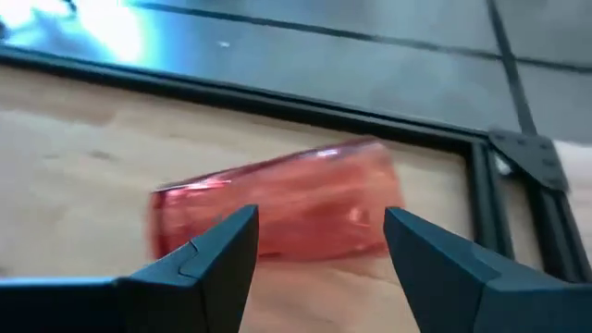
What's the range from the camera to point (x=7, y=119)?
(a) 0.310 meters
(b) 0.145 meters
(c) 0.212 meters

(a)

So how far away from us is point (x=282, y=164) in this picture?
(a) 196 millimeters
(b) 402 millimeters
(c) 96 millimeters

(a)

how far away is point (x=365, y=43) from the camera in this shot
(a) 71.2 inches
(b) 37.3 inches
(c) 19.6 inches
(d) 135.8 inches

(a)

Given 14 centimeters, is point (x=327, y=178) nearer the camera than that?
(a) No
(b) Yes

(a)

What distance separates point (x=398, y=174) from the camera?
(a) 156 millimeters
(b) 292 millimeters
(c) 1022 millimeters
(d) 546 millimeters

(b)

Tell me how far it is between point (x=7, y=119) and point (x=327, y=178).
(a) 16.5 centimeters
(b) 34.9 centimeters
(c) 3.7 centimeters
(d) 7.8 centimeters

(b)

